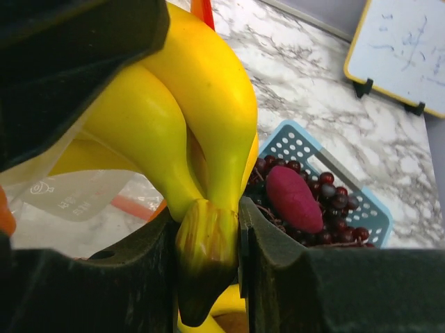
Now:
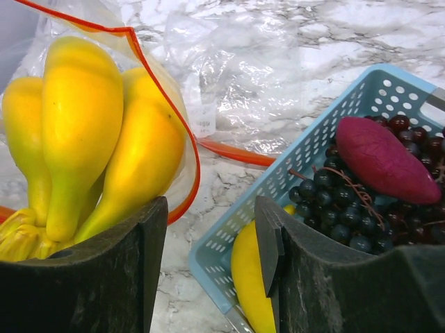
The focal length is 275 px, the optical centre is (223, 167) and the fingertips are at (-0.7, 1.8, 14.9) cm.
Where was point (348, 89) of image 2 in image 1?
[272, 135]
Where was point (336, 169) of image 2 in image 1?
[263, 207]
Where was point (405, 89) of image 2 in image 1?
[303, 143]
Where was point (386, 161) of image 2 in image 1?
[305, 205]
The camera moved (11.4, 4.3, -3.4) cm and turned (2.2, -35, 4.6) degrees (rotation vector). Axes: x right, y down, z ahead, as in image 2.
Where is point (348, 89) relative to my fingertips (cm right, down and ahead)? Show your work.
Match in image 1: (272, 135)
Lens distortion: small
With the camera's turn undone = (272, 135) rotated by (-2.2, 35, -4.6) degrees = (494, 122)
Disparity in x = 494 - 348 = 146 px
Pixels from centre = 494 - 223 = 271 px
Depth = (focal length * move right - pixels from centre * move ahead) / disparity = (275 * 11.4 - 271 * (-3.4)) / 146 = (3135 - (-921.4)) / 146 = 4056.4 / 146 = 27.8 cm
Right of the camera ~ 12.8 cm
Down from the camera ~ -8.1 cm
From the fingertips = (right, down, depth) - fingertips = (12.8, -8.1, 27.8) - (-0.7, 1.8, 14.9) = (13.5, -9.9, 12.9) cm
Is that point where the fingertips would close? no
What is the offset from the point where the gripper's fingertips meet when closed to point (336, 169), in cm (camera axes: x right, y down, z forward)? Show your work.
Match in image 1: (263, 207)
Lens distortion: small
With the camera's turn undone = (263, 207) rotated by (-2.2, 35, -4.6) degrees = (489, 222)
Disparity in x = 489 - 336 = 153 px
Pixels from centre = 489 - 223 = 266 px
Depth = (focal length * move right - pixels from centre * move ahead) / disparity = (275 * 11.4 - 266 * (-3.4)) / 153 = (3135 - (-904.4)) / 153 = 4039.4 / 153 = 26.4 cm
Right of the camera = (x - centre x) * depth / focal length = (336 - 223) * 26.4 / 275 = 10.8 cm
Down from the camera = (y - centre y) * depth / focal length = (169 - 167) * 26.4 / 275 = 0.2 cm
From the fingertips = (right, down, depth) - fingertips = (10.8, 0.2, 26.4) - (-0.7, 1.8, 14.9) = (11.5, -1.6, 11.5) cm
Is that point where the fingertips would close? no
